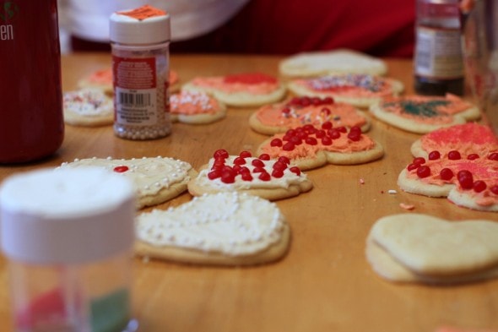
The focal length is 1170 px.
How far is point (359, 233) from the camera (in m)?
0.630
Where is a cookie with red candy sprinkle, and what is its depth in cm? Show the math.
Location: (323, 145)
Edges: (261, 145), (382, 149)
Size in pixels = sqrt((382 - 261)^2 + (149 - 145)^2) = 121 px
True size ≈ 7.6 cm
Distance = focal length * true size / size in pixels = 1170 * 7.6 / 121 = 73.5 cm
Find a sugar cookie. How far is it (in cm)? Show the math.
Location: (214, 231)
Edges: (137, 234), (289, 229)
Size in pixels = sqrt((289 - 137)^2 + (234 - 229)^2) = 152 px
True size ≈ 7.8 cm
Distance = focal length * true size / size in pixels = 1170 * 7.8 / 152 = 60.0 cm
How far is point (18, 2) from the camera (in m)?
0.667
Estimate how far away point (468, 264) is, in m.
0.577
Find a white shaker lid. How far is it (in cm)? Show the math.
Location: (140, 26)
Edges: (109, 27), (170, 24)
Size in pixels = sqrt((170 - 109)^2 + (27 - 24)^2) = 61 px
True size ≈ 3.8 cm
Distance = focal length * true size / size in pixels = 1170 * 3.8 / 61 = 72.9 cm
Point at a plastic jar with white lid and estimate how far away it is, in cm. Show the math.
Location: (141, 73)
Edges: (141, 7), (143, 138)
Size in pixels = sqrt((143 - 141)^2 + (138 - 7)^2) = 131 px
True size ≈ 8.4 cm
Distance = focal length * true size / size in pixels = 1170 * 8.4 / 131 = 75.0 cm
